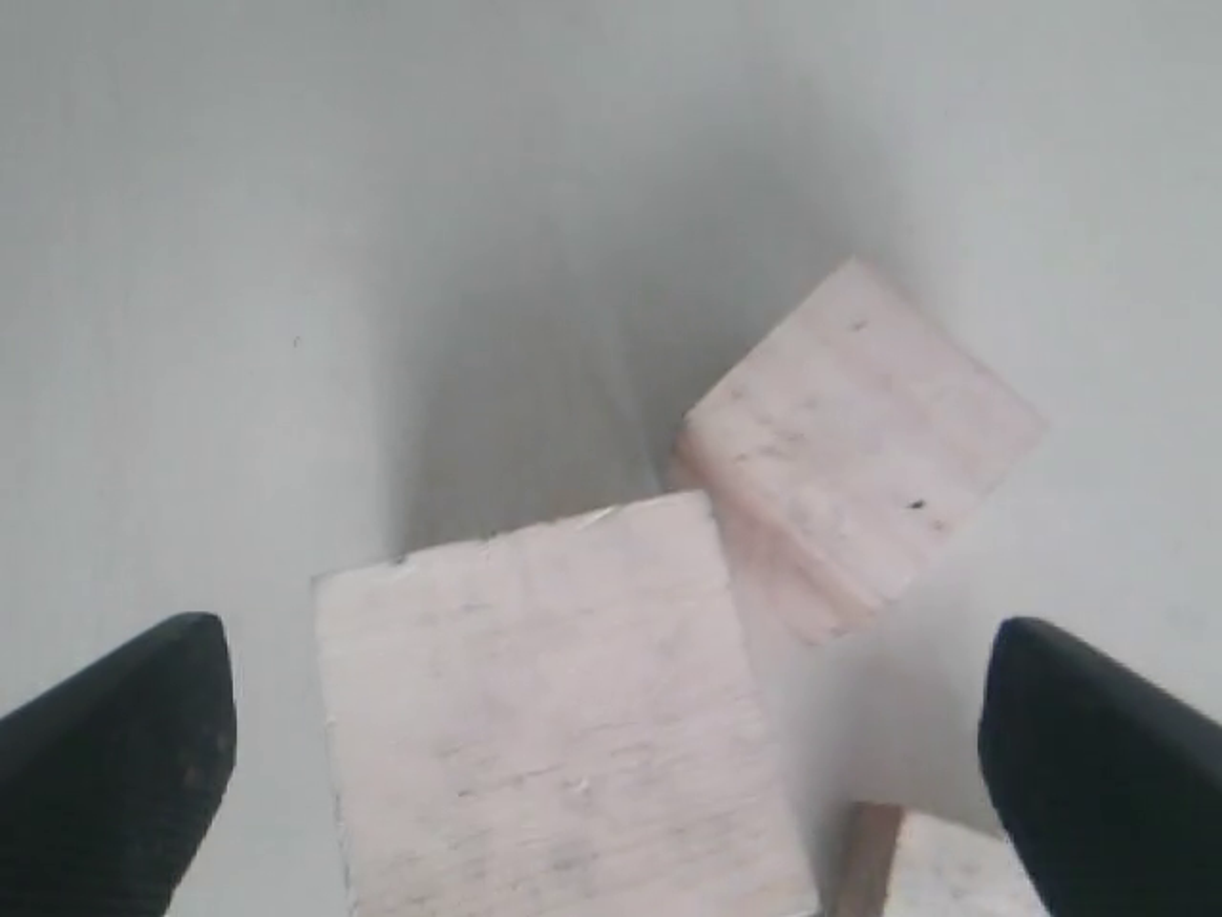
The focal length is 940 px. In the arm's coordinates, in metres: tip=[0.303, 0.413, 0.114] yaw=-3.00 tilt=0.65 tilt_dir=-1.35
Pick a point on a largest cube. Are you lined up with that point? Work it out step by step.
Largest cube: at (552, 707)
Where the gripper would land if lowered vertically: (614, 684)
Gap right in the image ≈ -0.012 m
Gap up in the image ≈ -0.004 m
Image right, in the arm's axes = (cos(yaw), sin(yaw)) = (cos(-3.00), sin(-3.00)) = (-0.990, -0.141)
Image up, in the arm's axes = (-sin(yaw), cos(yaw)) = (0.141, -0.990)
Move = gap right · image right + gap up · image up = -0.012 · (-0.990, -0.141) + (-0.004) · (0.141, -0.990) = (0.011, 0.006) m
Goal = tip + move = (0.303, 0.413) + (0.011, 0.006) = (0.314, 0.419) m
Distance to move = √(0.011² + 0.006²) = 0.013 m
Lined up (within 0.02 m)? 0.013 < 0.02, so yes
